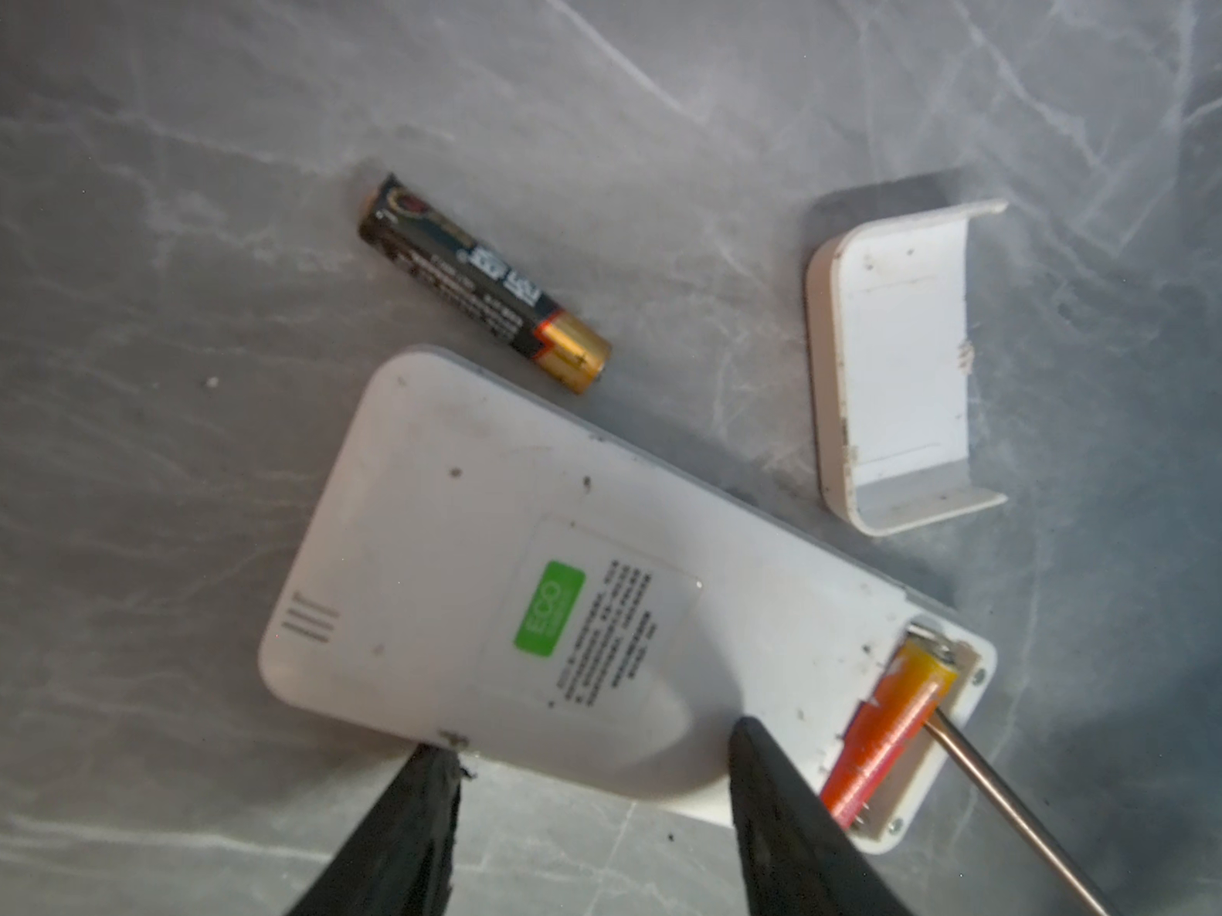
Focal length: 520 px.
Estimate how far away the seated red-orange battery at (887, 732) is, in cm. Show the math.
Real size ≈ 1.1 cm
Endpoints: (857, 712), (906, 744)
Size in pixels = sqrt((906 - 857)^2 + (744 - 712)^2) = 59 px
Depth = focal length * real size / size in pixels = 520 * 1.1 / 59 = 9.7 cm
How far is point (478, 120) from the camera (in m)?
0.086
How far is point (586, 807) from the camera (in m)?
0.114
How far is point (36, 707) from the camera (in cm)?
8.8
